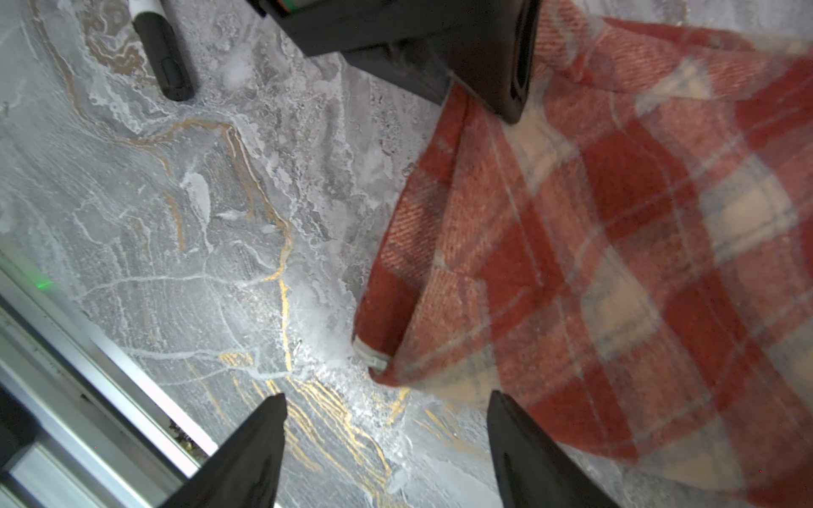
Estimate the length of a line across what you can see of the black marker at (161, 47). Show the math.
True span ≈ 1.6 cm
Endpoints: (146, 55), (176, 41)
Span in the image = √((176 − 146)² + (55 − 41)²) = 33 px
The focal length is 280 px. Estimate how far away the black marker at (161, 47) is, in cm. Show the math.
Distance = focal length × true span ÷ span in the image = 280 × 1.6 ÷ 33 = 13.6 cm
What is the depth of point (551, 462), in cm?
6.5
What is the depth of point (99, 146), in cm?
15.6
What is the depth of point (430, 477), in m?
0.162
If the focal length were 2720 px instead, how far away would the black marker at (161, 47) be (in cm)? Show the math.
Distance = focal length × true span ÷ span in the image = 2720 × 1.6 ÷ 33 = 131.9 cm
